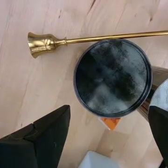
Which is closer to the gripper's jaws: the gold holder at 125,34, or the dark round tin at 112,77? dark round tin
